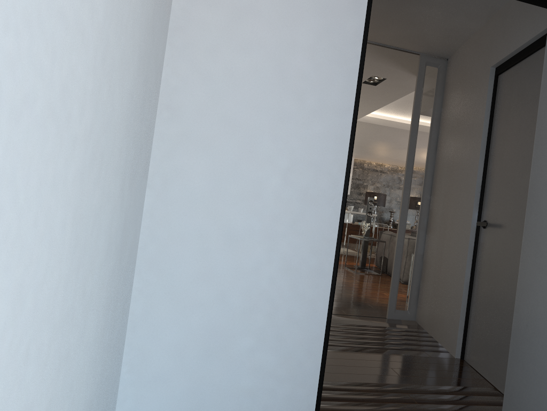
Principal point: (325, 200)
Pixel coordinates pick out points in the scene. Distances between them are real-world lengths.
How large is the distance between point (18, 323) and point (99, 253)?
18.3 inches

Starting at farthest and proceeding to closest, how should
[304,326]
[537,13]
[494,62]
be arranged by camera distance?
[494,62] > [537,13] > [304,326]

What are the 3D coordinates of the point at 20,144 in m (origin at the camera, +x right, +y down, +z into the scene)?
(-0.36, -0.07, 0.55)

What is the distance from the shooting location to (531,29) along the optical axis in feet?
9.27

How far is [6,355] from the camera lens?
1.96 ft

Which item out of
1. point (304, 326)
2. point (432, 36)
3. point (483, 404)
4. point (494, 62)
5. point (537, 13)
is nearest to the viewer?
point (304, 326)

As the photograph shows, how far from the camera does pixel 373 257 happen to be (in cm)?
1104

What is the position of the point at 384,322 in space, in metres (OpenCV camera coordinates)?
(0.53, 1.08, 4.19)

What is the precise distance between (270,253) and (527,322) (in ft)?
3.89

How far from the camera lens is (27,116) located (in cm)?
56

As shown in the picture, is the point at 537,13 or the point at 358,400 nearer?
the point at 358,400

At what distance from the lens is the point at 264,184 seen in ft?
6.15

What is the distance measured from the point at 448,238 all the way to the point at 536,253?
1704mm

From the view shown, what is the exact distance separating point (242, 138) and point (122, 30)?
2.84 feet

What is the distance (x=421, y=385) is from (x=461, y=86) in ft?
8.07

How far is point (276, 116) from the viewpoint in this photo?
6.18 feet

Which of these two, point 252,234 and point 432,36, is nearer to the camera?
point 252,234

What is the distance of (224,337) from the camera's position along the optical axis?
1.84m

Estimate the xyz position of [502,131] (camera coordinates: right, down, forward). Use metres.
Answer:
(1.20, -0.47, 3.17)

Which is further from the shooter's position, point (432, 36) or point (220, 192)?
point (432, 36)

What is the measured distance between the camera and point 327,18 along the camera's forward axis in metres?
1.93

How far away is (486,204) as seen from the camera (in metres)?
3.27

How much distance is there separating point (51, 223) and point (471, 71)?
11.9ft
